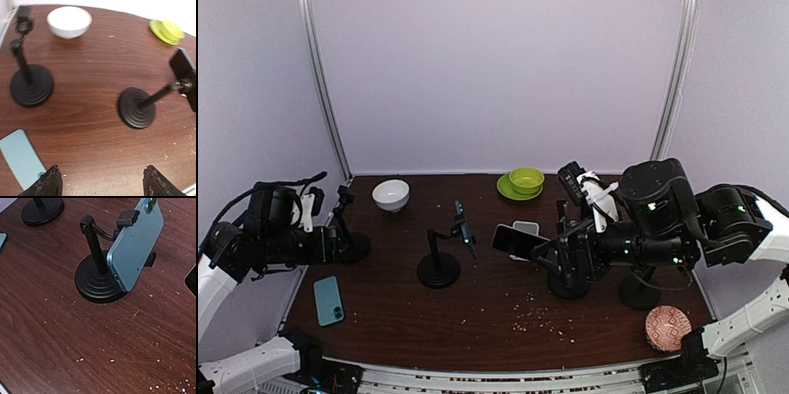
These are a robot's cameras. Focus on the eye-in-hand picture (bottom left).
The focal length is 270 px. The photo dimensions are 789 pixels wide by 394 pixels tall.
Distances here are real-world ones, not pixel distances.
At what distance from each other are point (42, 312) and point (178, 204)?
379mm

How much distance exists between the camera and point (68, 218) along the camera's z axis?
61.1cm

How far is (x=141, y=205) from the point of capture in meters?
0.346

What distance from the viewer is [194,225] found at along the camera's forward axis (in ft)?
1.722

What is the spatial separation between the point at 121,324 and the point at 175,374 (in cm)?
12.3

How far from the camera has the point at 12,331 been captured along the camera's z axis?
1.589 ft

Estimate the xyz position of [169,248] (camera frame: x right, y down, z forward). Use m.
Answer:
(0.140, -0.093, 0.506)

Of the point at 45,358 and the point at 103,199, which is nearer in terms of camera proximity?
the point at 45,358

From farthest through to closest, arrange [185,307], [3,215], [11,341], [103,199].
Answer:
[3,215] → [103,199] → [11,341] → [185,307]

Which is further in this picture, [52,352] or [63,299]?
[63,299]

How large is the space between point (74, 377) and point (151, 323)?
0.152m

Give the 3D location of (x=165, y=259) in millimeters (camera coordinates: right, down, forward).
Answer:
(128, -69, 496)

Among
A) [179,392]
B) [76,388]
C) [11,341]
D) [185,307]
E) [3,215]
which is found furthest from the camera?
[3,215]

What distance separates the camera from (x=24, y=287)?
53.2cm

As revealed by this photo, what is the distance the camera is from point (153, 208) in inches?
14.74

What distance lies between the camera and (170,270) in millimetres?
481

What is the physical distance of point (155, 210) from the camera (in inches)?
14.98

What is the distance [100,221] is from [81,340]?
0.280 meters

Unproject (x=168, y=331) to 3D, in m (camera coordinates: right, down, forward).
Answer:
(0.113, 0.057, 0.423)

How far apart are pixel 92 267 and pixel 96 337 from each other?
0.441 feet

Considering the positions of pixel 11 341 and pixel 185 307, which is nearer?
pixel 185 307

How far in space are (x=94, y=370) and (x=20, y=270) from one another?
278 mm

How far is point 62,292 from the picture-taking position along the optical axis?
0.506 meters
